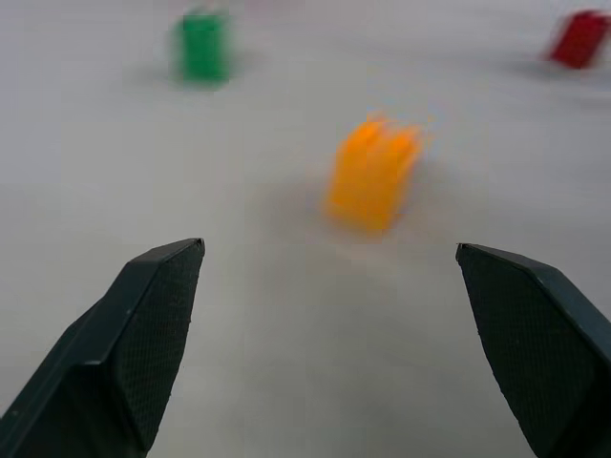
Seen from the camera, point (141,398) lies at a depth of 6.4cm.
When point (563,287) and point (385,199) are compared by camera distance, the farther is point (385,199).
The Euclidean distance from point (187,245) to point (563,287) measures 7.9cm.
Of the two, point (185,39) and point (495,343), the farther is point (185,39).
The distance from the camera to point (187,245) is 8.9cm.
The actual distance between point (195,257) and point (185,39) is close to 22.0cm.
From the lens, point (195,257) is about 9.3cm away.
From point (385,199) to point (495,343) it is 9.1cm.
